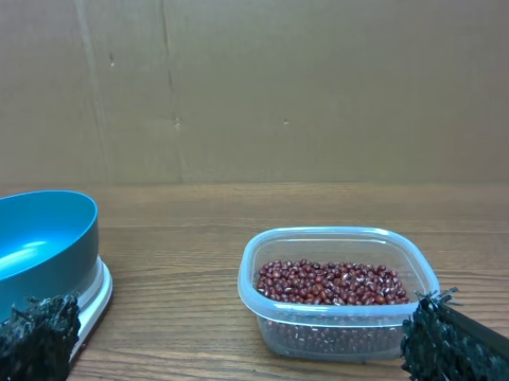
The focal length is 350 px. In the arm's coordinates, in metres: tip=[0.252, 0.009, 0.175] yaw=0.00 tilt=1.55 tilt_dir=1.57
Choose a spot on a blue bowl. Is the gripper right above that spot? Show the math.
Blue bowl: at (6, 252)
Spot straight below the gripper: below the picture
Error right in the picture ≈ -0.270 m
Error up in the picture ≈ 0.232 m
Picture right, in the arm's axes = (cos(yaw), sin(yaw)) = (cos(0.00), sin(0.00)) = (1.000, 0.000)
Picture up, in the arm's axes = (-sin(yaw), cos(yaw)) = (0.000, 1.000)
Move = error right · picture right + error up · picture up = -0.270 · (1.000, 0.000) + 0.232 · (0.000, 1.000) = (-0.270, 0.232) m
Target = tip + move = (0.252, 0.009) + (-0.270, 0.232) = (-0.018, 0.241) m
Distance to move = √((-0.270)² + 0.232²) = 0.356 m
Lined up (within 0.02 m)? 0.356 ≥ 0.02, so no
